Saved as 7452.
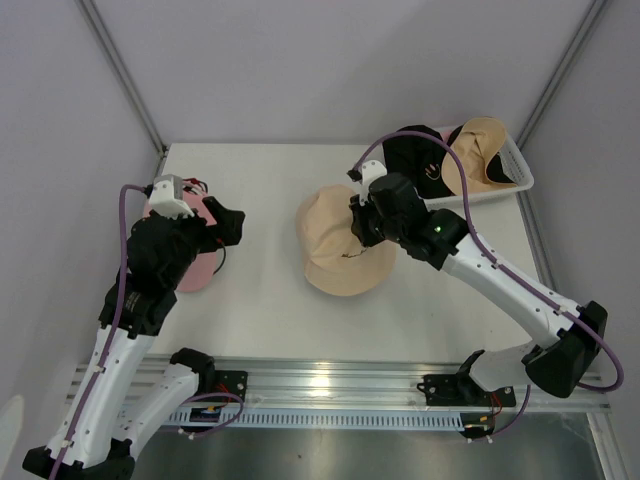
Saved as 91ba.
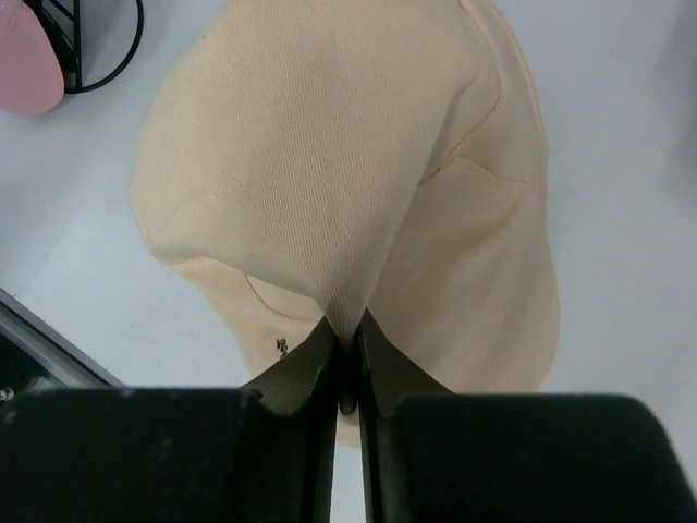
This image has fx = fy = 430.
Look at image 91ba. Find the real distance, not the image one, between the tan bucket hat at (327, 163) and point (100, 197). I'd say 14.9 inches.
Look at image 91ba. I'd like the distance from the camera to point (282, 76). It's 5.3 inches away.
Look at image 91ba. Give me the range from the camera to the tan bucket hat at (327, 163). Somewhere near 5.3 inches.
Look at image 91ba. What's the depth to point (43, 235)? It's 16.8 inches away.
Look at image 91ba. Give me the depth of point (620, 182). 14.3 inches, roughly.
